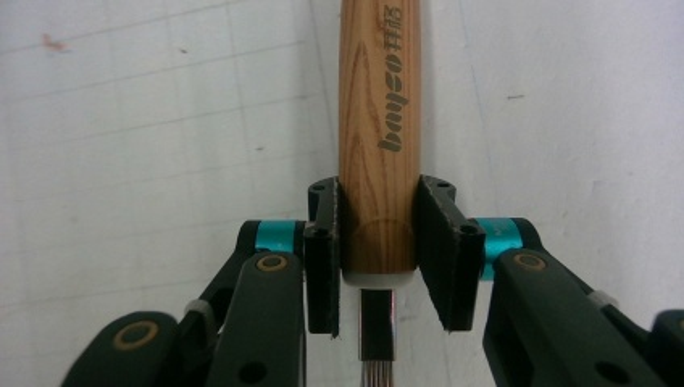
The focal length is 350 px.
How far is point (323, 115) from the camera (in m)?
0.121
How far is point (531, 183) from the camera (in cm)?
11.3
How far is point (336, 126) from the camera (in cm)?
12.0
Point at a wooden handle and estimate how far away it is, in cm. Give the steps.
Location: (381, 26)
Edge pixels: (339, 144), (418, 144)
Size in pixels = 418 - 339 = 79 px
Physical size ≈ 2.0 cm
Depth = focal length * physical size / size in pixels = 350 * 2.0 / 79 = 8.9 cm
